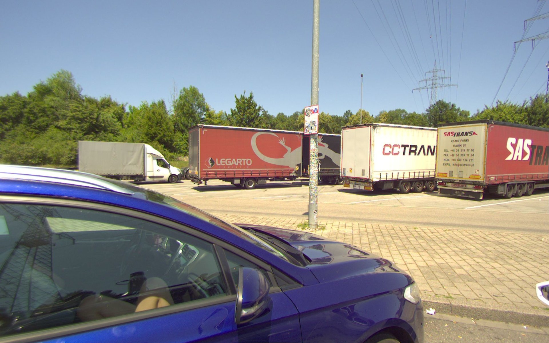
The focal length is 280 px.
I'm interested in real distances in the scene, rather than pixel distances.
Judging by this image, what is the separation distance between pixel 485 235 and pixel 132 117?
47.2m

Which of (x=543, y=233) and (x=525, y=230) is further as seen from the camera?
(x=525, y=230)

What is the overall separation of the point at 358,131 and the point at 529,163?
10.7 metres

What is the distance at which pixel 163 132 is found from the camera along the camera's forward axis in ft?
121

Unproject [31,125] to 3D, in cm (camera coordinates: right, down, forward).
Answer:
(-3325, -627, 3812)

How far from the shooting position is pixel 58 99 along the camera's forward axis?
4088cm

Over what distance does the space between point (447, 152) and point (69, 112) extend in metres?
42.1

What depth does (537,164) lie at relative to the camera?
17.6 m

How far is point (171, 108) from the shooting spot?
4801cm

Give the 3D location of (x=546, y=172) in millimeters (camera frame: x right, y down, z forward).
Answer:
(17794, -73, 18543)

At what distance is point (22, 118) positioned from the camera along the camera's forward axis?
37.8 metres

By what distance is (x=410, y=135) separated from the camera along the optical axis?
1748 cm

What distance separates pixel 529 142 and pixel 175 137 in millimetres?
36040

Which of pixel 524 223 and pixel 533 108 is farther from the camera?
pixel 533 108

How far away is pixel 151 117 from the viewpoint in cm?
3690

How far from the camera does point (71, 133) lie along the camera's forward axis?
35098 millimetres

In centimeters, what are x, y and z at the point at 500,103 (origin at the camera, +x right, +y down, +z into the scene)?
(3134, -942, 3944)

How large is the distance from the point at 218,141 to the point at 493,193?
55.1 feet

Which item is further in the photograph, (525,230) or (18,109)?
(18,109)

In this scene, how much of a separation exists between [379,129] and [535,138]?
1011 cm

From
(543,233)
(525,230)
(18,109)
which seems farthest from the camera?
(18,109)

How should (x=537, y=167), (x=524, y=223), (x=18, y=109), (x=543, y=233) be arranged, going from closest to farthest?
(x=543, y=233)
(x=524, y=223)
(x=537, y=167)
(x=18, y=109)

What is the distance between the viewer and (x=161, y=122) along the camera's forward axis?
37243 millimetres
